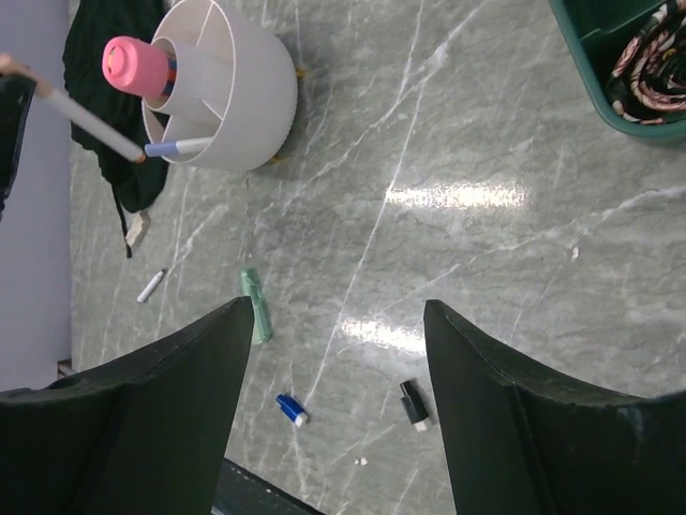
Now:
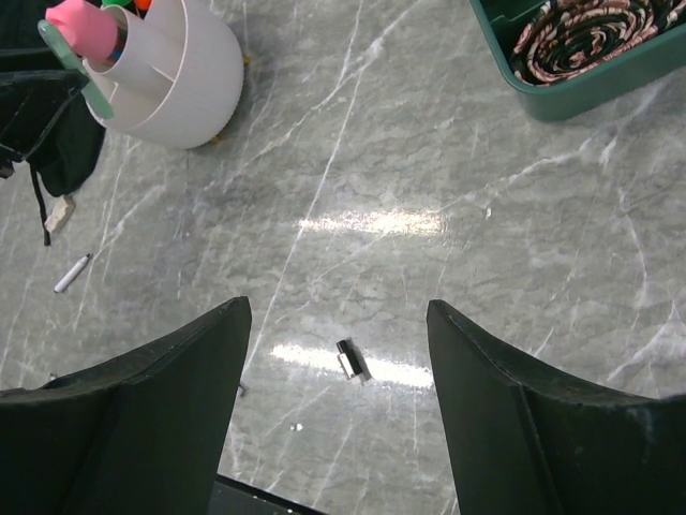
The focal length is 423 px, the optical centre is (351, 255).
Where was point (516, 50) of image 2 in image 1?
[615, 74]
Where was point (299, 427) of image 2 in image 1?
[363, 462]
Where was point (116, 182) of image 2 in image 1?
[183, 200]
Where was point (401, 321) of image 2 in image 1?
hidden
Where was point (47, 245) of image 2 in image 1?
[129, 257]
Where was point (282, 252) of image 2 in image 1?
[342, 281]
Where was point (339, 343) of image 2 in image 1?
[403, 384]
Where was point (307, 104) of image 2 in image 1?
[364, 121]
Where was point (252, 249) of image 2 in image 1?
[312, 276]
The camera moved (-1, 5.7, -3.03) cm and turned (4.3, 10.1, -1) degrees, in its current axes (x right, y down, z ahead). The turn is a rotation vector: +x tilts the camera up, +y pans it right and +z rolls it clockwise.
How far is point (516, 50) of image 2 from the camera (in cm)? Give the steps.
Same point in image 1: (615, 74)
Lens distortion: small
Without the rotation = (615, 74) rotated by (-4.3, -10.1, 1) degrees = (518, 127)
Shift in y = 127 - 50 = 77 px
Pixels from centre = 127 - 255 = -128 px
Depth = (focal length * move down - pixels from centre * move ahead) / shift = (423 * 5.7 - (-128) * (-3.03)) / 77 = (2411.1 - 387.84) / 77 = 2023.26 / 77 = 26.3 cm
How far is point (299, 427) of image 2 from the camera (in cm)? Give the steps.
Same point in image 1: (363, 462)
Lens distortion: small
Without the rotation = (363, 462) rotated by (-4.3, -10.1, 1) degrees = (283, 505)
Shift in y = 505 - 427 = 78 px
Pixels from centre = 505 - 255 = 250 px
Depth = (focal length * move down - pixels from centre * move ahead) / shift = (423 * 5.7 - 250 * (-3.03)) / 78 = (2411.1 - (-757.5)) / 78 = 3168.6 / 78 = 40.6 cm
